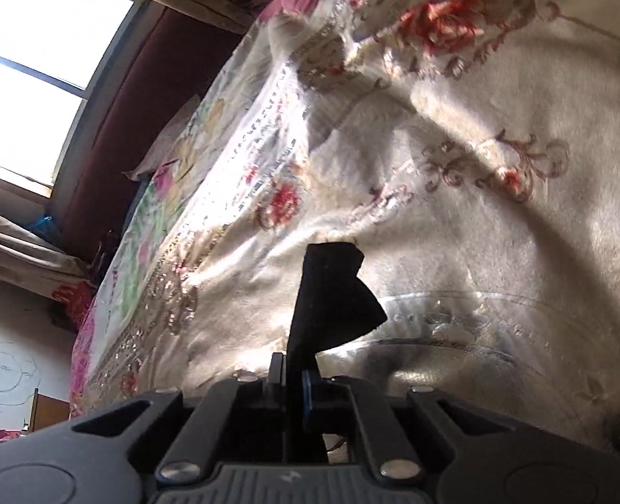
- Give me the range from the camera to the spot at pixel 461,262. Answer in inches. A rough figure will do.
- ~8 inches
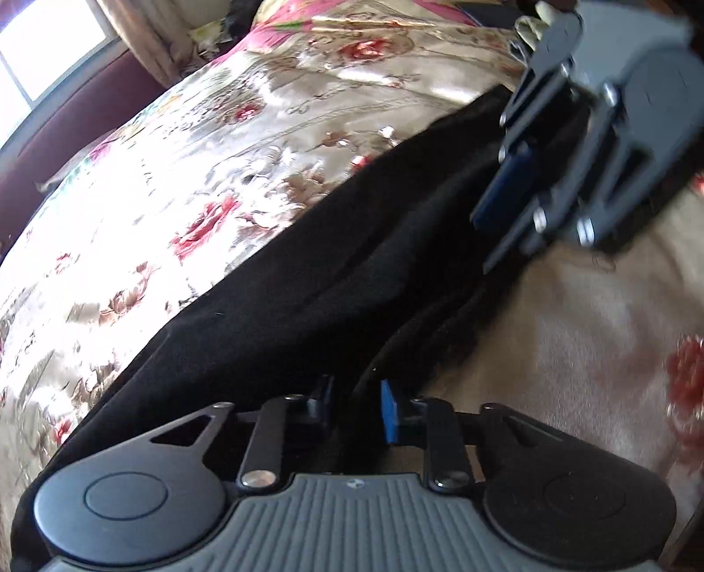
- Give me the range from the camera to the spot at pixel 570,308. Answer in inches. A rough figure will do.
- ~7 inches
